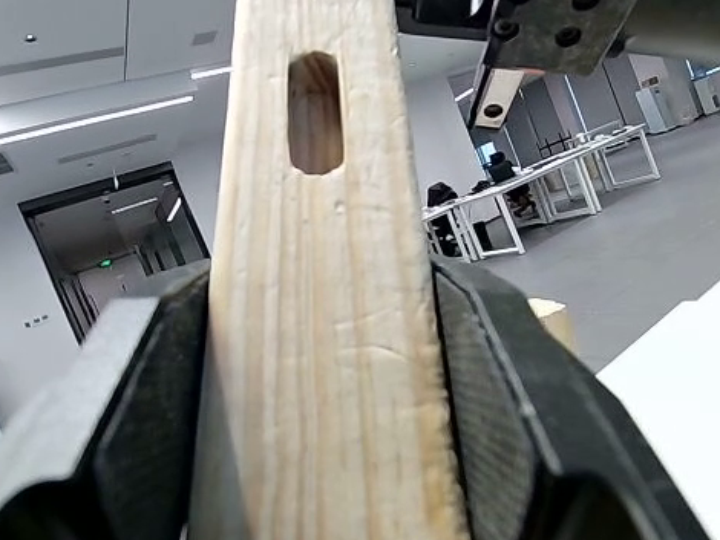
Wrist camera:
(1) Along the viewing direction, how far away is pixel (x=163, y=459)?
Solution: 2.5 inches
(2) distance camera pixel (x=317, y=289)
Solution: 3.1 inches
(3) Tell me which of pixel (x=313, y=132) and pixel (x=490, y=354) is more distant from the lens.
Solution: Pixel (x=313, y=132)
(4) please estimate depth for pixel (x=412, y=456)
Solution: 2.8 inches
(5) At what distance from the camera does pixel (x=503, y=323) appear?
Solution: 2.6 inches
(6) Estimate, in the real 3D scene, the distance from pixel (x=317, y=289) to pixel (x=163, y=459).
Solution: 1.3 inches
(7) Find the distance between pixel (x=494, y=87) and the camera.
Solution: 5.8 inches
